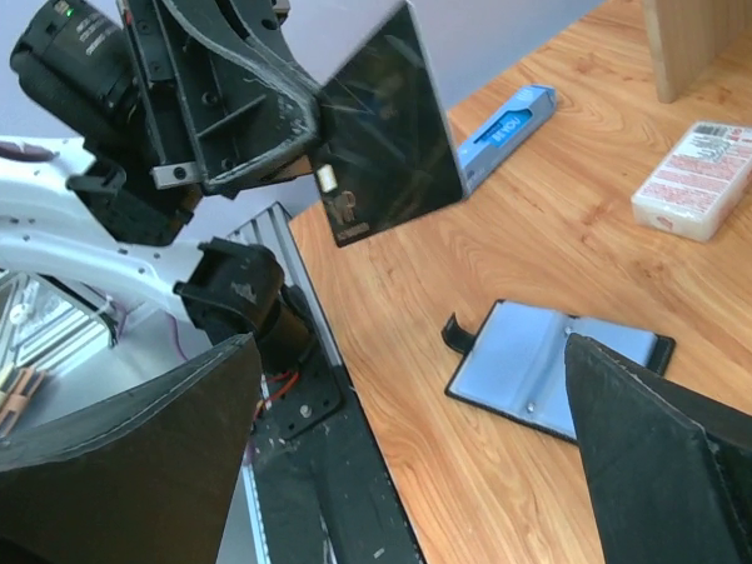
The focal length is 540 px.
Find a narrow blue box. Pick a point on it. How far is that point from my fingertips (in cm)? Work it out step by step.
Where the fingertips would meet: at (389, 352), depth ≈ 14.9 cm
Narrow blue box: at (524, 111), depth ≈ 61.6 cm
Ahead = object depth − fingertip depth = 61.6 − 14.9 = 46.7 cm
Right of the fingertips ≈ 13.7 cm
Down from the fingertips ≈ -22.0 cm
Total distance = √(ahead² + right² + down²) = √(46.7² + 13.7² + (-22.0)²) = 53.4 cm
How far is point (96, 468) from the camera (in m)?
0.07
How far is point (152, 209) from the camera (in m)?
0.35
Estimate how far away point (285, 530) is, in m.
0.44
